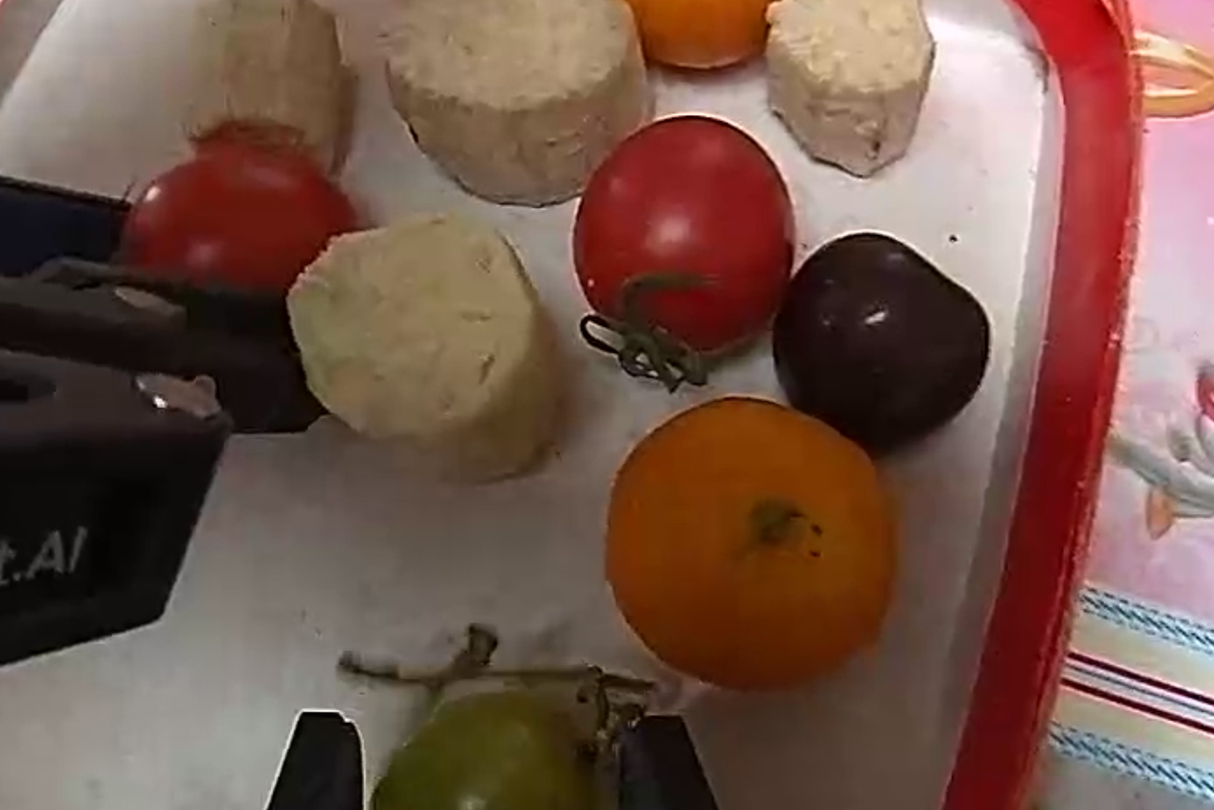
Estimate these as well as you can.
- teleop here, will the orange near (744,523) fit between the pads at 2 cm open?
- no
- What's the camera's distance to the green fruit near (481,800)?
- 10.7 cm
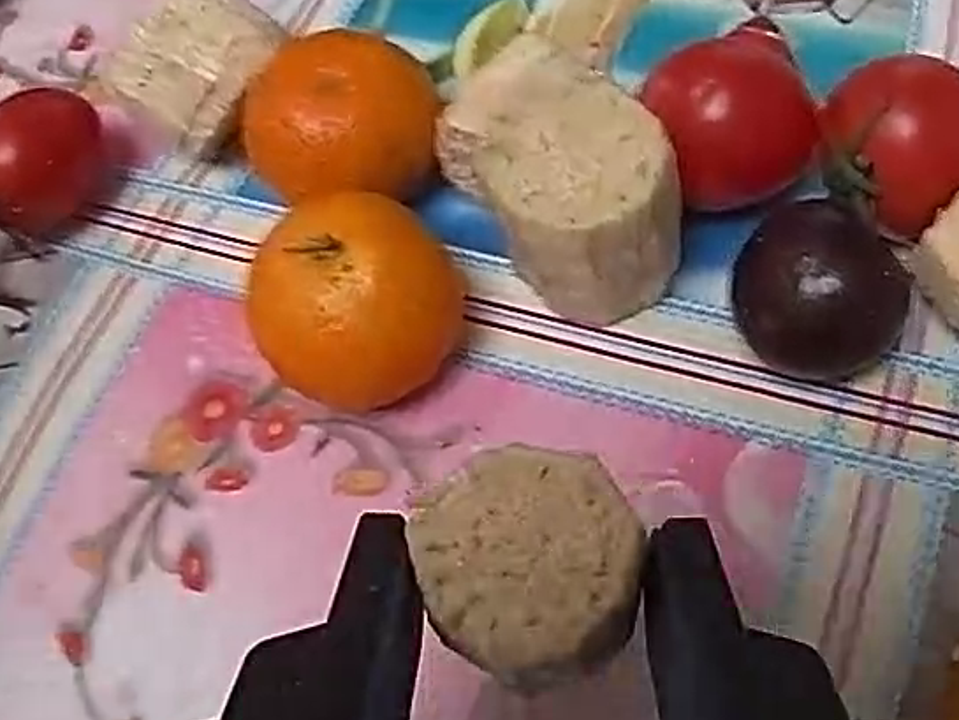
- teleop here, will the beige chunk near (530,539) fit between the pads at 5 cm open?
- yes
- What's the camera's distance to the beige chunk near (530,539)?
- 11.0 cm
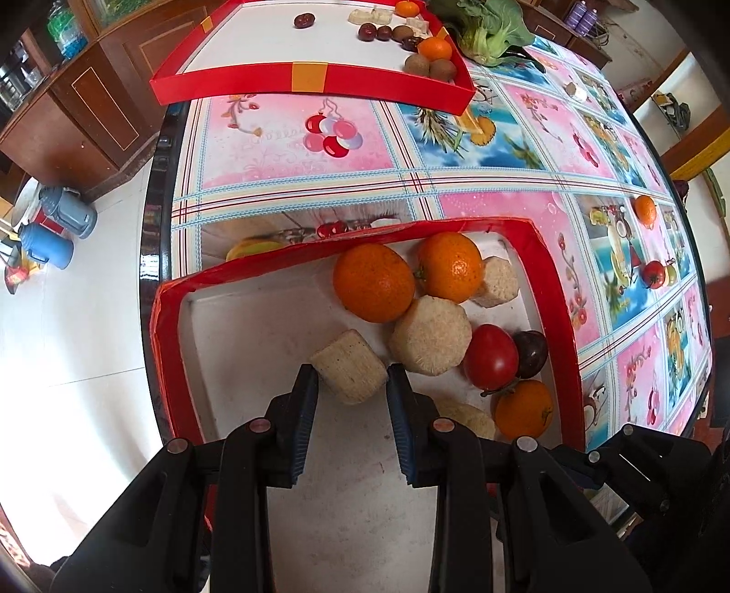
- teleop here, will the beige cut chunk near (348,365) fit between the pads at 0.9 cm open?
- no
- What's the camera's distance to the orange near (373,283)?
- 11.0 cm
